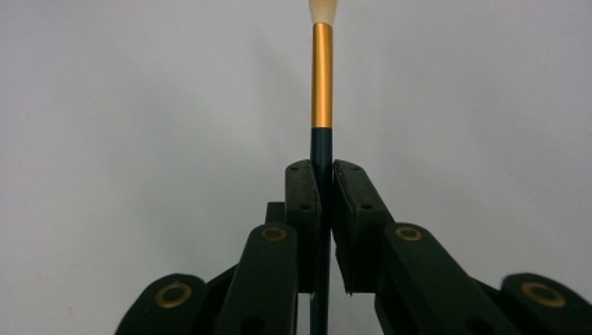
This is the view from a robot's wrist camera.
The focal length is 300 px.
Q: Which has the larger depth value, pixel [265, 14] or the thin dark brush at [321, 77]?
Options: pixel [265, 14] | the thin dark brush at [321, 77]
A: pixel [265, 14]
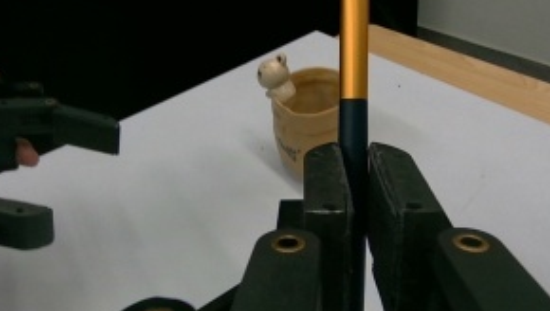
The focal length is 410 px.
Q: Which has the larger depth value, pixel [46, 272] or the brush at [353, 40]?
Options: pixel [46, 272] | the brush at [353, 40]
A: pixel [46, 272]
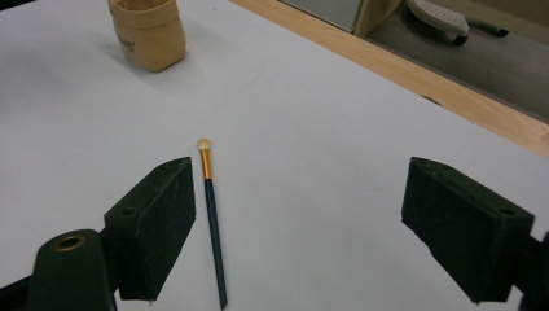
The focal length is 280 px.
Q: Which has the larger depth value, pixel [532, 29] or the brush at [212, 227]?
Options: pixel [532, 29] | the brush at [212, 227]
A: pixel [532, 29]
